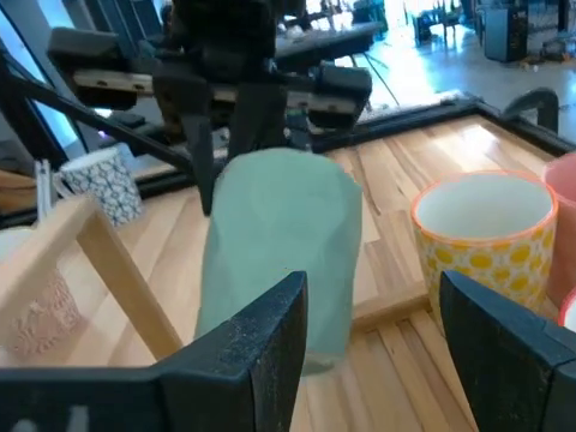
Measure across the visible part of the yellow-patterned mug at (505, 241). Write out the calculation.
Physical size ~ 7.4 cm
Opposite edges: (419, 252), (553, 236)
Size in pixels = sqrt((553 - 419)**2 + (252 - 236)**2) = 135 px
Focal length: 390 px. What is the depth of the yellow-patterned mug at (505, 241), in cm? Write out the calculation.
Depth = focal length * physical size / size in pixels = 390 * 7.4 / 135 = 21.4 cm
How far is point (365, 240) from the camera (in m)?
0.430
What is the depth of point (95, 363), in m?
0.350
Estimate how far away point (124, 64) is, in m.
0.218
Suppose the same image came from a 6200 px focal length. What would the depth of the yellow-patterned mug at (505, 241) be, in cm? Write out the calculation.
Depth = focal length * physical size / size in pixels = 6200 * 7.4 / 135 = 339.9 cm
